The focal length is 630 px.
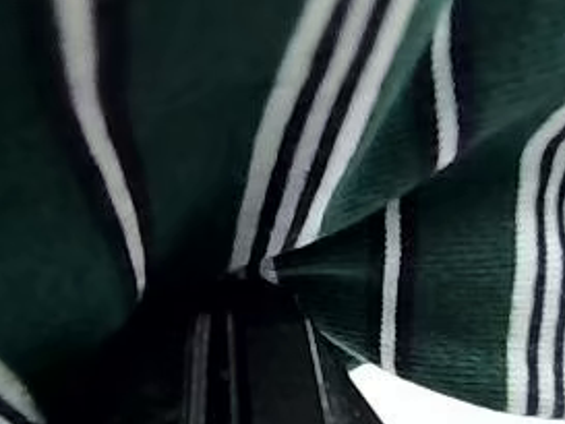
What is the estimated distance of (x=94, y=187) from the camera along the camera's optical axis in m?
0.06

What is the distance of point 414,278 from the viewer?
0.09 m

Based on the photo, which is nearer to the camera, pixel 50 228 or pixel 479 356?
pixel 50 228

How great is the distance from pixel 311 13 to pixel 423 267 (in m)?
0.04

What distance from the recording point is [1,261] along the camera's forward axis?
59 millimetres

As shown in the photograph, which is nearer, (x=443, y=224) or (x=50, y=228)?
(x=50, y=228)

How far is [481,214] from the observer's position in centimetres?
8.7

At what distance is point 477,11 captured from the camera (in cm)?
7.9

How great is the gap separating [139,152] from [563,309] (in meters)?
0.06

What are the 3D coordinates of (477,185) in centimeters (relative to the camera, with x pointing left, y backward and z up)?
(-2.6, -8.7, 0.3)

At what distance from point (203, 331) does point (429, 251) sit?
0.03m

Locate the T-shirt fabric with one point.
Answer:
(85, 27)

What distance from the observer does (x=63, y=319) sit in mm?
66

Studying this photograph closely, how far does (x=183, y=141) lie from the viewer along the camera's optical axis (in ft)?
0.22

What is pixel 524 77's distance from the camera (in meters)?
0.08

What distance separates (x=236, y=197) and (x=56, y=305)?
2.5 centimetres

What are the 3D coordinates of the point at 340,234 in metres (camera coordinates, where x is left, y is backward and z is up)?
(-0.008, -0.090, -0.003)
